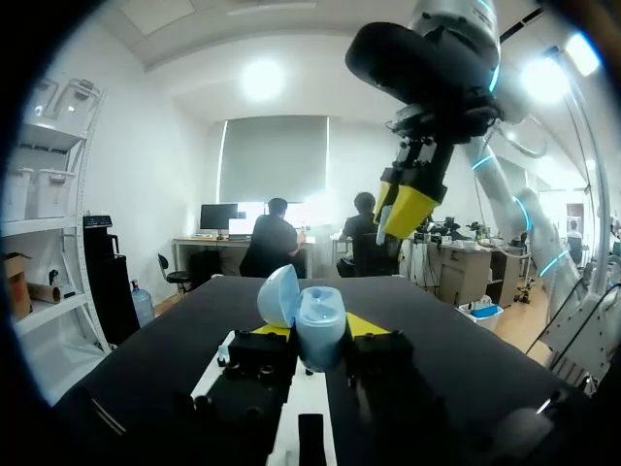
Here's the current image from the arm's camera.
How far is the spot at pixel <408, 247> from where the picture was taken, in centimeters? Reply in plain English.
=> From the lens, the spot at pixel <408, 247> is about 256.3 centimeters away.
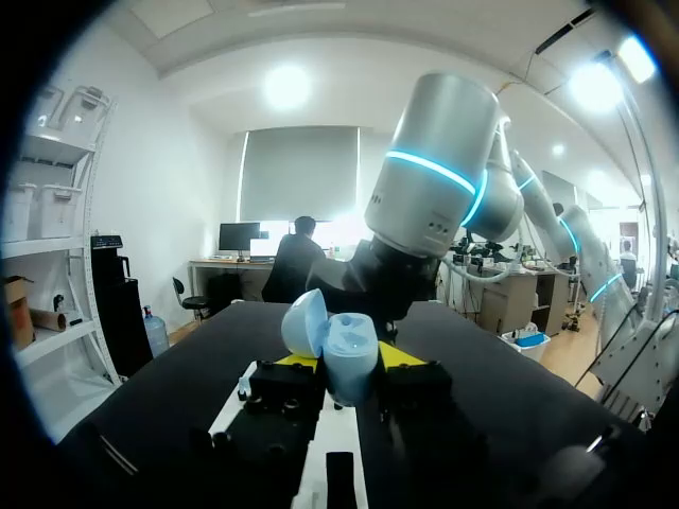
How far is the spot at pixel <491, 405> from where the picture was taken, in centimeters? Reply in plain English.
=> From the lens, the spot at pixel <491, 405> is about 19.4 centimeters away.
